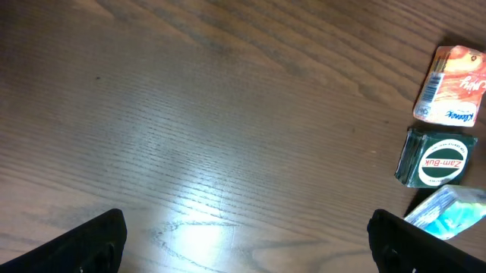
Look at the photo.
The side offset from the fingertips to the orange pack works out to 201 mm right.
The remaining forward travel before the fingers are even with the orange pack is 160 mm.
